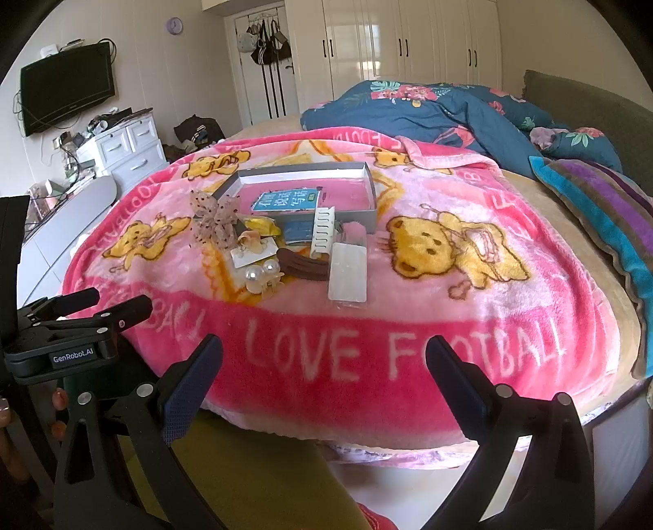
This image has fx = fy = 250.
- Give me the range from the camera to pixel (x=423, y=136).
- 0.642 metres
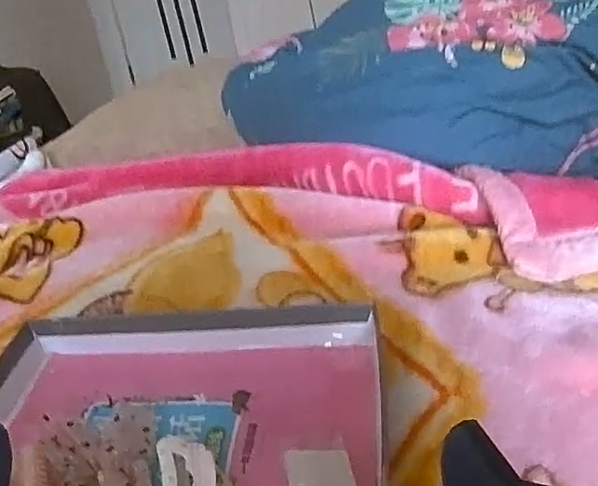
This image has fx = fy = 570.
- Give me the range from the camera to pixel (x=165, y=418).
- 0.387 metres
